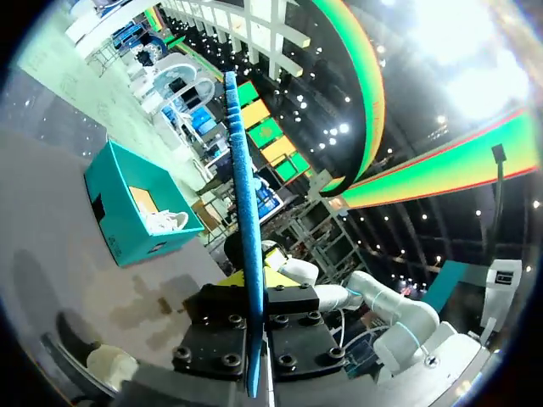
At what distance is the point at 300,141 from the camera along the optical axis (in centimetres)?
684.3

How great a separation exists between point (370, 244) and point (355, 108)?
533.2cm

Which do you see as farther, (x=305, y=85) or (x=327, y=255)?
(x=305, y=85)

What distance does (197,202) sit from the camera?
128.89 inches

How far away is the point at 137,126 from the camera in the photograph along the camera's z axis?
3115 millimetres

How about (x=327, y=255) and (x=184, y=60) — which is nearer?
(x=327, y=255)

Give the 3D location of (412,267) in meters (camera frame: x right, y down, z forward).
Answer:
(5.512, 2.421, 4.736)

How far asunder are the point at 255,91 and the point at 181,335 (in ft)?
25.74

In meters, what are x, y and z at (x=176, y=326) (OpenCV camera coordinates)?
(-0.226, 0.310, 0.329)

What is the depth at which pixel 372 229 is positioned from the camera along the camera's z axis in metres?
6.07

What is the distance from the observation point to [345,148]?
5.13m

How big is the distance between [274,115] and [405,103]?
5.17 meters

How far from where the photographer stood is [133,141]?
8.299 ft

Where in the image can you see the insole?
[242, 203]

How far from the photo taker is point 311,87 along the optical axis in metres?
4.69

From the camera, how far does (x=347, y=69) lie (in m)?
3.27

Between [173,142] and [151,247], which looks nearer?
[151,247]

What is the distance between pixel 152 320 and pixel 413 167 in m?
4.60
